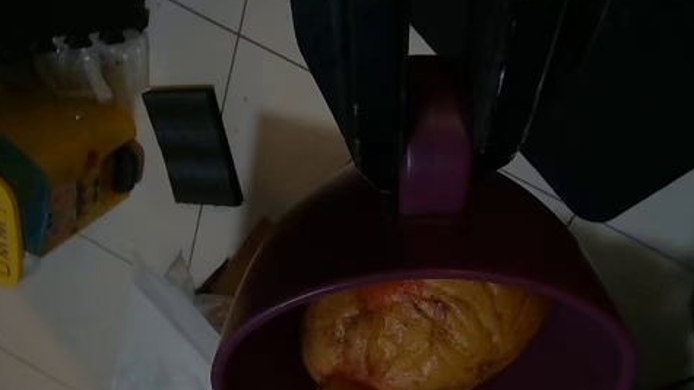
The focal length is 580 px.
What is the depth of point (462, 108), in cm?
8.5
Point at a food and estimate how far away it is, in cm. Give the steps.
Location: (406, 345)
Edge pixels: (306, 364), (541, 322)
Size in the image = sqrt((541 - 306)^2 + (364 - 322)^2) = 239 px
Physical size: about 6.6 cm
Depth = focal length * physical size / size in the image = 580 * 6.6 / 239 = 16.0 cm
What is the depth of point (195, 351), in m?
0.73
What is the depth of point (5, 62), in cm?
94.9
